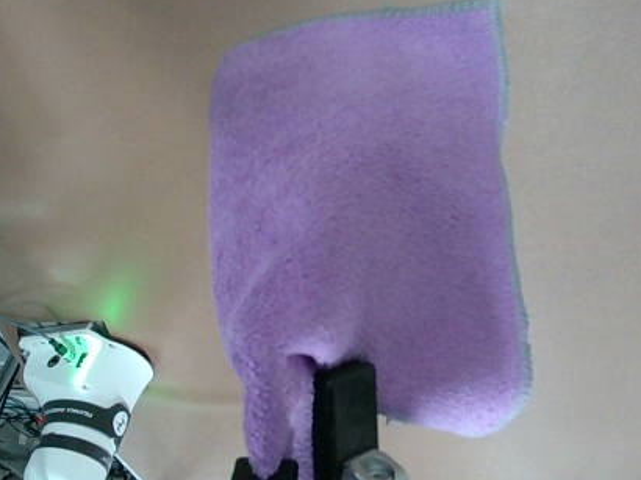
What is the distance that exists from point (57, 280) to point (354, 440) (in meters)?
0.760

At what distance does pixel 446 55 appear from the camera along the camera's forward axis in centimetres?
21.5

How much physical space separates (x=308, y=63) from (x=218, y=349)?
0.737 metres

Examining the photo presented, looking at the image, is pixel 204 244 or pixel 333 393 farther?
pixel 204 244

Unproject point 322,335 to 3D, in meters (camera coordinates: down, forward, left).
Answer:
(0.026, 0.165, -0.001)

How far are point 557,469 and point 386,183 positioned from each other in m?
1.024

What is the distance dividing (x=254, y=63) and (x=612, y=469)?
1057mm

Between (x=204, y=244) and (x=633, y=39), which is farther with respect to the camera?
(x=204, y=244)

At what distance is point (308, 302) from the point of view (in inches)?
6.52

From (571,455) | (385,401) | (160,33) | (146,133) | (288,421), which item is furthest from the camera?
(571,455)

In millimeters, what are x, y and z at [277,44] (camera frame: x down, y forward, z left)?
(-66, 211, 15)

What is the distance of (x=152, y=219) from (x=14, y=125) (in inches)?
6.82

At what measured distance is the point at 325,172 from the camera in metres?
0.185

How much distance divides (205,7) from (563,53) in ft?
0.967

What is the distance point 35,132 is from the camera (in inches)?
24.96

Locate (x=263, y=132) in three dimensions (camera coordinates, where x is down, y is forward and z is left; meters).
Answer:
(-0.034, 0.195, 0.018)

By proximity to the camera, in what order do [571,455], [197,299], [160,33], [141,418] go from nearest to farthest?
[160,33] < [197,299] < [571,455] < [141,418]

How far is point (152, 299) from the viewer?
826mm

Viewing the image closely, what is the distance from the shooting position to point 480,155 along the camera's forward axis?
0.202m

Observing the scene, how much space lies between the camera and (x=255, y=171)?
0.189 metres

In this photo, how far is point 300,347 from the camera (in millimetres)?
161

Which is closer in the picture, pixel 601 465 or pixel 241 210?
pixel 241 210

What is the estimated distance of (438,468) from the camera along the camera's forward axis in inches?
43.11
